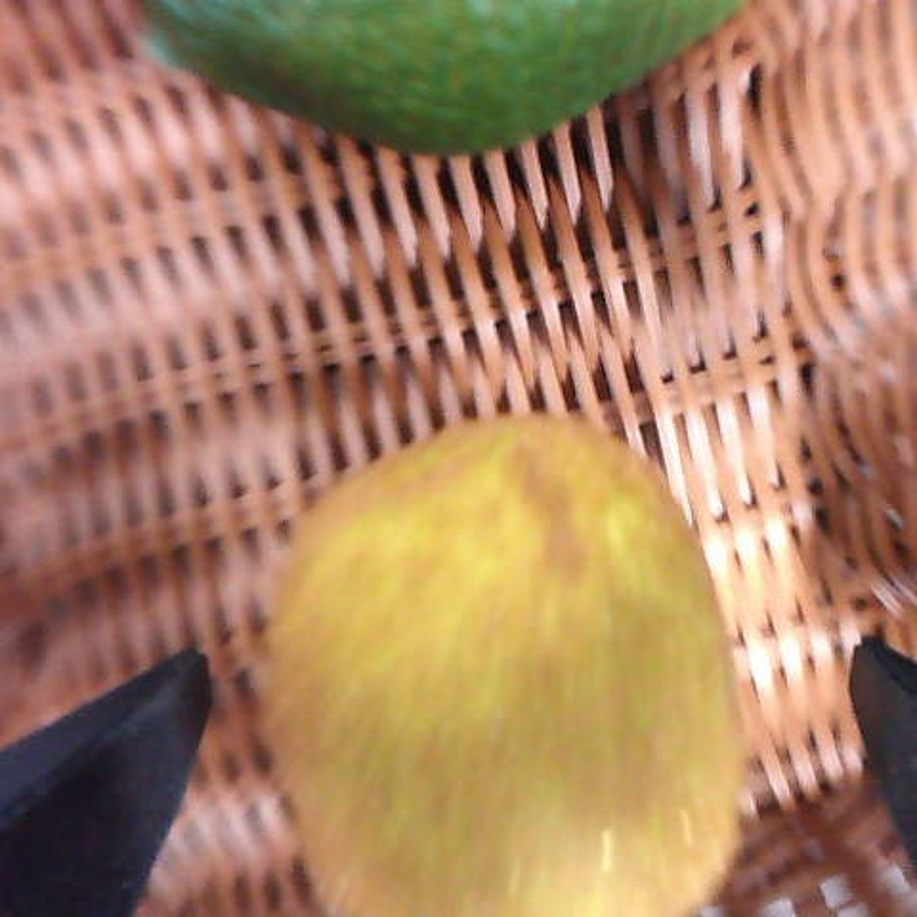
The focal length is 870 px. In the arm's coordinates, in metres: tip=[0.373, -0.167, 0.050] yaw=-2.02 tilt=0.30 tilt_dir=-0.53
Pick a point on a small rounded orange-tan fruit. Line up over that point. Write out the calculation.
Small rounded orange-tan fruit: pixel (512, 671)
Spot straight below the gripper: (541, 668)
Offset right in the picture ~ -0.004 m
Offset up in the picture ~ 0.009 m
Picture right, in the arm's axes = (cos(yaw), sin(yaw)) = (cos(-2.02), sin(-2.02)) = (-0.434, -0.901)
Picture up, in the arm's axes = (-sin(yaw), cos(yaw)) = (0.901, -0.434)
Move = offset right * picture right + offset up * picture up = -0.004 * (-0.434, -0.901) + 0.009 * (0.901, -0.434) = (0.010, 0.000) m
Goal = tip + move = (0.373, -0.167) + (0.010, 0.000) = (0.383, -0.167) m
Length of the move = sqrt(0.010**2 + 0.000**2) = 0.010 m
Lined up to begin with (within 0.02 m)? 0.010 < 0.02, so yes
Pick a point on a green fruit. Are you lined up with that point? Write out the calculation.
Green fruit: pixel (434, 58)
Spot straight below the gripper: (541, 668)
Offset right in the picture ~ -0.012 m
Offset up in the picture ~ 0.073 m
Picture right, in the arm's axes = (cos(yaw), sin(yaw)) = (cos(-2.02), sin(-2.02)) = (-0.434, -0.901)
Picture up, in the arm's axes = (-sin(yaw), cos(yaw)) = (0.901, -0.434)
Move = offset right * picture right + offset up * picture up = -0.012 * (-0.434, -0.901) + 0.073 * (0.901, -0.434) = (0.071, -0.021) m
Goal = tip + move = (0.373, -0.167) + (0.071, -0.021) = (0.444, -0.188) m
Length of the move = sqrt(0.071**2 + (-0.021)**2) = 0.074 m
Lined up (within 0.02 m)? 0.074 >= 0.02, so no
